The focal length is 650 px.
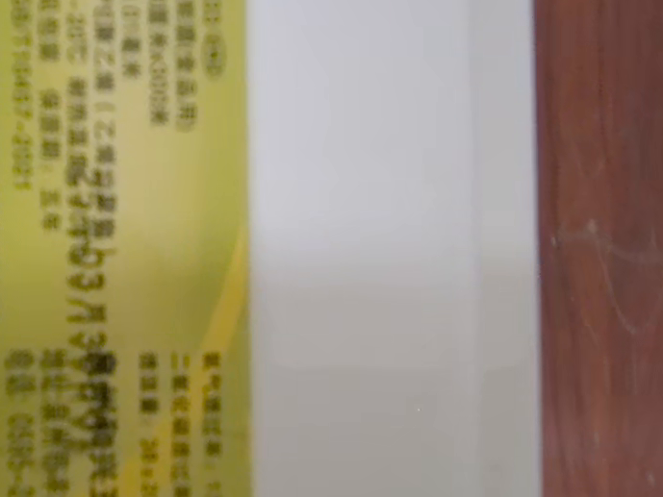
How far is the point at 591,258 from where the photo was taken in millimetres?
170

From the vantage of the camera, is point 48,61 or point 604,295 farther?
point 604,295

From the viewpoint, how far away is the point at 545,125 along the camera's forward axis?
0.558ft

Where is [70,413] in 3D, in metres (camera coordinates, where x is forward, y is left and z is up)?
(0.058, 0.025, -0.015)

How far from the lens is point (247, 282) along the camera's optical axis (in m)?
0.065

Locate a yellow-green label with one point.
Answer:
(82, 250)

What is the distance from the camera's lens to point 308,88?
68 millimetres

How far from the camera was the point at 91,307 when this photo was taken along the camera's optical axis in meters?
0.059

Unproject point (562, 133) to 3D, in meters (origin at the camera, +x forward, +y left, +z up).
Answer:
(0.172, -0.051, 0.024)

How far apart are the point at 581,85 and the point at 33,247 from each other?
0.487ft

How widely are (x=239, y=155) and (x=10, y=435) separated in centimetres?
3.4

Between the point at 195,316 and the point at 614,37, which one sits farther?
the point at 614,37

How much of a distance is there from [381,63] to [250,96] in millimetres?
14

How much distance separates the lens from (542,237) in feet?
0.549

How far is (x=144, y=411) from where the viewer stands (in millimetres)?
60

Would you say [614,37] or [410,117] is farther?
[614,37]

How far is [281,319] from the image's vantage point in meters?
0.066
